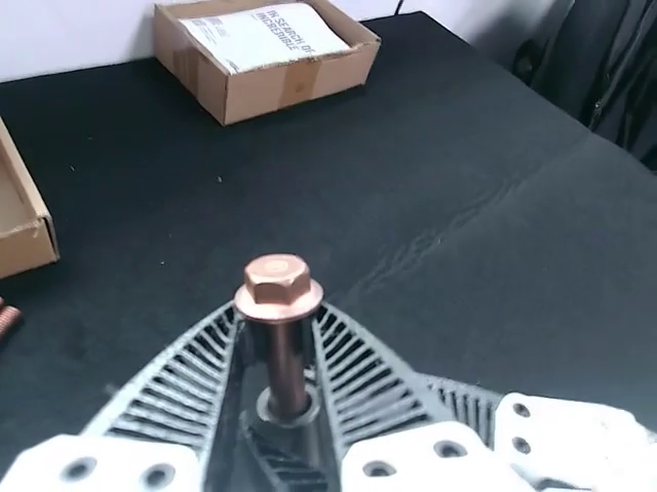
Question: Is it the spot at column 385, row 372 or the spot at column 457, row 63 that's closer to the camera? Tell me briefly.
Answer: Should be the spot at column 385, row 372.

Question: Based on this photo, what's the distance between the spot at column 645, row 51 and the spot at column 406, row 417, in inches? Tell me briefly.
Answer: About 42.2 inches.

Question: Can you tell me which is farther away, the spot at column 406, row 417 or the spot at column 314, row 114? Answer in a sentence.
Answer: The spot at column 314, row 114 sits farther back.

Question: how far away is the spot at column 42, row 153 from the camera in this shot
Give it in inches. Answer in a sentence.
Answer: The spot at column 42, row 153 sits about 17.6 inches away.

